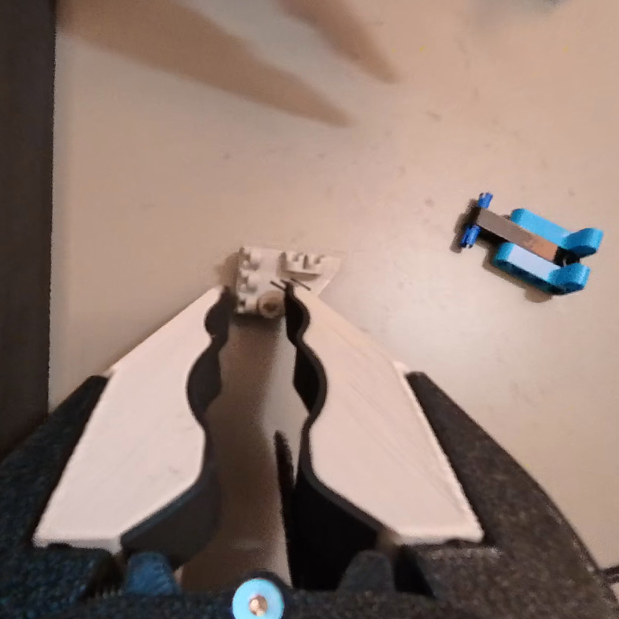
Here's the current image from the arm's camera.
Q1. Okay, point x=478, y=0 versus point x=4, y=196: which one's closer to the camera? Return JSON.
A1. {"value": "point x=4, y=196"}

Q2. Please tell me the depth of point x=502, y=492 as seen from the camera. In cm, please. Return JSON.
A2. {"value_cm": 7.1}

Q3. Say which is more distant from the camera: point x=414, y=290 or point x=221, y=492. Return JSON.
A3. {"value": "point x=414, y=290"}

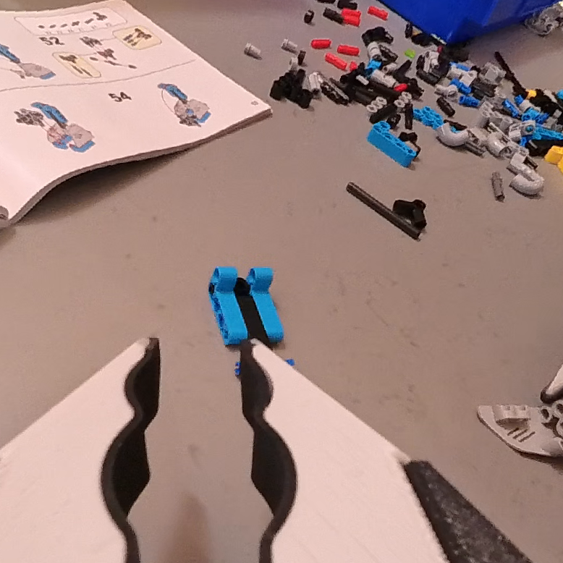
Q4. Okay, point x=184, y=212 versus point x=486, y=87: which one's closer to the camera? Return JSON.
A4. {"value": "point x=184, y=212"}

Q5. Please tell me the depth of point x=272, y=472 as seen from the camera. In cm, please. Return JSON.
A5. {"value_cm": 10.2}

